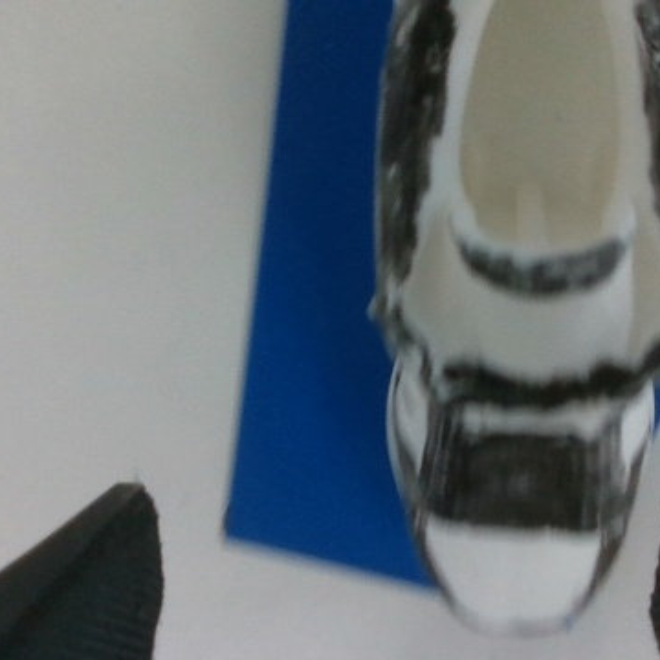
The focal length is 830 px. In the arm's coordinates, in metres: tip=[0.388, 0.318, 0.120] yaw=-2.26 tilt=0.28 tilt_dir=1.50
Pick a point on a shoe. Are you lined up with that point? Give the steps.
Shoe: pixel (536, 312)
Where the gripper would land: (455, 373)
Error right in the image ~ 0.014 m
Error up in the image ~ 0.015 m
Image right, in the arm's axes = (cos(yaw), sin(yaw)) = (cos(-2.26), sin(-2.26)) = (-0.636, -0.772)
Image up, in the arm's axes = (-sin(yaw), cos(yaw)) = (0.772, -0.636)
Move = error right * image right + error up * image up = 0.014 * (-0.636, -0.772) + 0.015 * (0.772, -0.636) = (0.003, -0.020) m
Goal = tip + move = (0.388, 0.318) + (0.003, -0.020) = (0.391, 0.298) m
Distance to move = sqrt(0.003**2 + (-0.020)**2) = 0.02022 m
Lined up (within 0.02 m)? 0.02022 >= 0.02, so no
